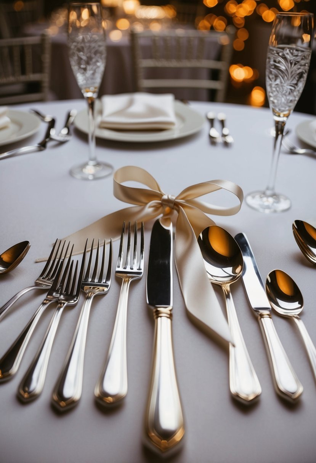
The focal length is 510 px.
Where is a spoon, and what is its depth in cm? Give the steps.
Pixel: (223, 276)
Edges: (214, 225), (247, 403)
Size in pixels = √((247 - 214)² + (403 - 225)²) = 181 px
True size ≈ 16.0 cm
Distance from the camera = focal length · true size / size in pixels = 510 · 16.0 / 181 = 45.1 cm
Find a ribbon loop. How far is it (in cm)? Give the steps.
Pixel: (184, 233)
Edges: (120, 168), (231, 340)
Size in pixels = √((231 - 120)² + (340 - 168)²) = 205 px
True size ≈ 20.9 cm
Distance from the camera = focal length · true size / size in pixels = 510 · 20.9 / 205 = 52.0 cm
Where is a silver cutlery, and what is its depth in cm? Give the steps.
Pixel: (163, 353)
Edges: (159, 219), (165, 451)
Size in pixels = √((165 - 159)² + (451 - 219)²) = 232 px
True size ≈ 16.6 cm
Distance from the camera = focal length · true size / size in pixels = 510 · 16.6 / 232 = 36.5 cm
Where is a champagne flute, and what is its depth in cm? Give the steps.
Pixel: (284, 91)
Edges: (266, 212), (295, 14)
Size in pixels = √((295 - 266)² + (212 - 14)²) = 200 px
True size ≈ 21.7 cm
Distance from the camera = focal length · true size / size in pixels = 510 · 21.7 / 200 = 55.3 cm
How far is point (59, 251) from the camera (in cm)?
49.8
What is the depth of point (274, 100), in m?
0.565
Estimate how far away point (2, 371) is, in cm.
36.8
